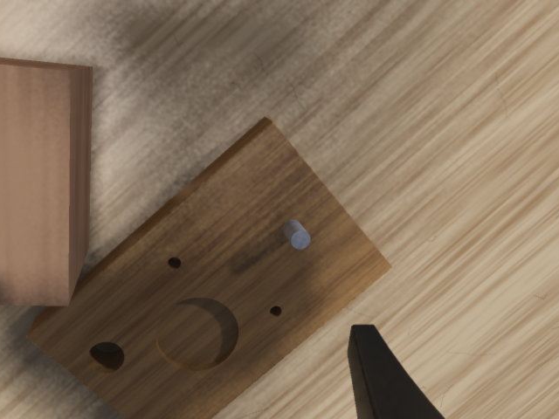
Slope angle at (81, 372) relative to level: 0 deg
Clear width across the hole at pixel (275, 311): 0.005 metres
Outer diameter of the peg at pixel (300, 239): 0.007 metres
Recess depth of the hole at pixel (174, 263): 0.008 metres
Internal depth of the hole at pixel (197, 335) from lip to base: 0.003 metres
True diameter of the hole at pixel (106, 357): 0.013 metres
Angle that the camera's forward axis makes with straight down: 21 deg
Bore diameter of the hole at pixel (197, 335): 0.031 metres
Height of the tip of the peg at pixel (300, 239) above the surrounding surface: 0.012 metres
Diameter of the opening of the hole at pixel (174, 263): 0.005 metres
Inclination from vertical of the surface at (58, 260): 90 deg
